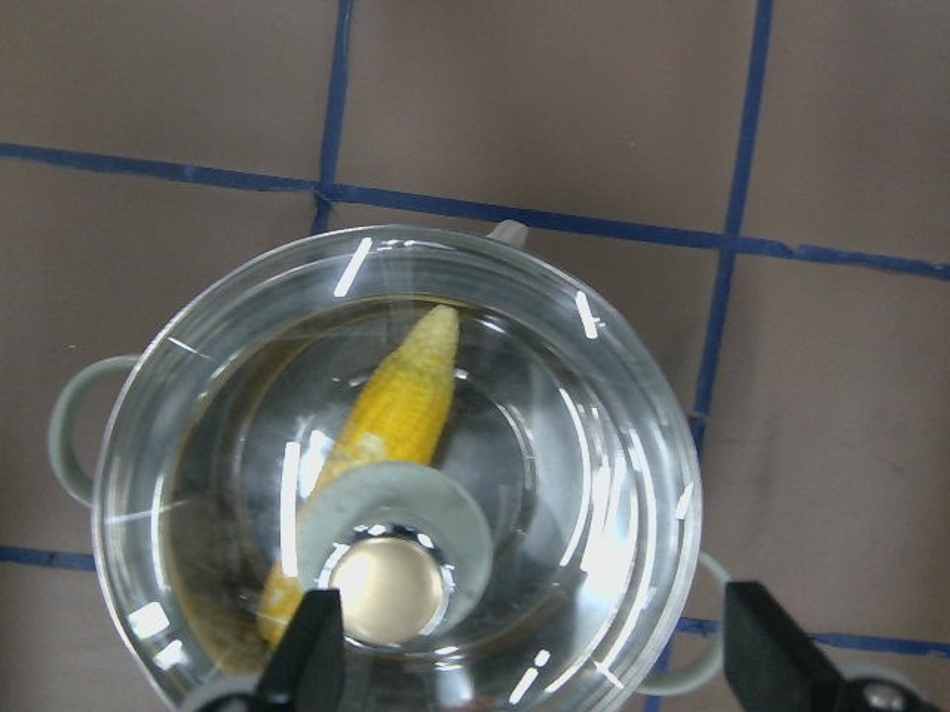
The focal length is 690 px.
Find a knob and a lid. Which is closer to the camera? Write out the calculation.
Knob: pixel (383, 589), depth ≈ 21.7 cm
Lid: pixel (594, 444), depth ≈ 33.4 cm
Compare the depths: 21.7 < 33.4
Answer: knob
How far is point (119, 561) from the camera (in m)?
0.276
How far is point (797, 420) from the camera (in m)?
0.419
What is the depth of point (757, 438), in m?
0.419
